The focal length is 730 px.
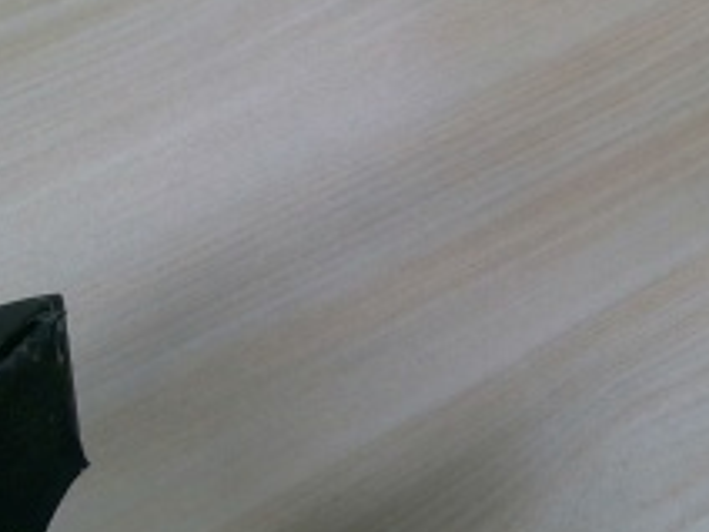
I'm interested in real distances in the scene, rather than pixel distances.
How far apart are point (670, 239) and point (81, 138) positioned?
13.3cm

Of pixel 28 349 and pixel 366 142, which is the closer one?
pixel 28 349

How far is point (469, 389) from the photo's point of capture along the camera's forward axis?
149 mm

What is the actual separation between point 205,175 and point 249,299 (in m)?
0.030

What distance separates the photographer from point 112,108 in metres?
0.163

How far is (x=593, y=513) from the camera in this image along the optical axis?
143 millimetres

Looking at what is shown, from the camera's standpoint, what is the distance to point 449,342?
0.499 feet

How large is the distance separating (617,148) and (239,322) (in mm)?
96

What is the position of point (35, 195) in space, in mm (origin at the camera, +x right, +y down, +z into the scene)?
(-68, -15, 156)

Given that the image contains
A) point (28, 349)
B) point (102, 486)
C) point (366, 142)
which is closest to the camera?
point (28, 349)

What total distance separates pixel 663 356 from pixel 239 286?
92mm

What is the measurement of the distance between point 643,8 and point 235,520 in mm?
155

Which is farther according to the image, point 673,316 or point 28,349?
point 673,316

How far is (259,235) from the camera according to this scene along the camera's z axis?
157mm

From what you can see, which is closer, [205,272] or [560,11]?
[205,272]

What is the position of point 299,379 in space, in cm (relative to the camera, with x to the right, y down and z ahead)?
(-1.1, 2.3, 14.8)

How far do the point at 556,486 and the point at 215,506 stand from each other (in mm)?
68

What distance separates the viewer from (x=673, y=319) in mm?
157

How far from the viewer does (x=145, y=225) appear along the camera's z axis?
156mm

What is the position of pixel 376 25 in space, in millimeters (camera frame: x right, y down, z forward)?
(5, -58, 175)

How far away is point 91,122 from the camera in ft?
0.532

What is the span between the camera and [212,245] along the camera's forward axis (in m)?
0.155

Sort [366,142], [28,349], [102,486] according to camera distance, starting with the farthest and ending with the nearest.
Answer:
[366,142] > [102,486] > [28,349]
